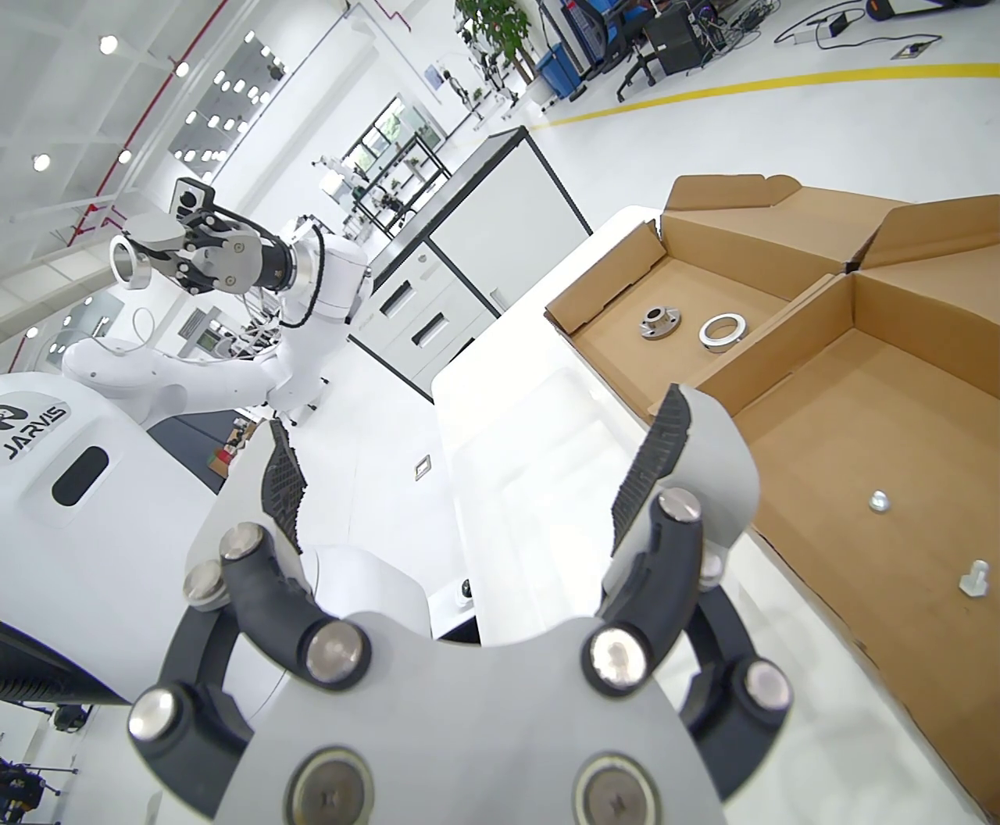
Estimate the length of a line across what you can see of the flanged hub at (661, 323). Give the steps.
Real size ≈ 5.1 cm
Endpoints: (640, 323), (679, 323)
Size in pixels = 679 - 640 = 39 px
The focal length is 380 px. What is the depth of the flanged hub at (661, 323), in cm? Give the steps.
Distance from the camera = focal length × real size / size in pixels = 380 × 5.1 / 39 = 49.7 cm
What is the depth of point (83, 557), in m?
0.301
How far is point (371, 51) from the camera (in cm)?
460.1
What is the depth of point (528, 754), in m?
0.048
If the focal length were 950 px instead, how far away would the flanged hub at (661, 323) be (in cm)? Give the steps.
Distance from the camera = focal length × real size / size in pixels = 950 × 5.1 / 39 = 124.2 cm
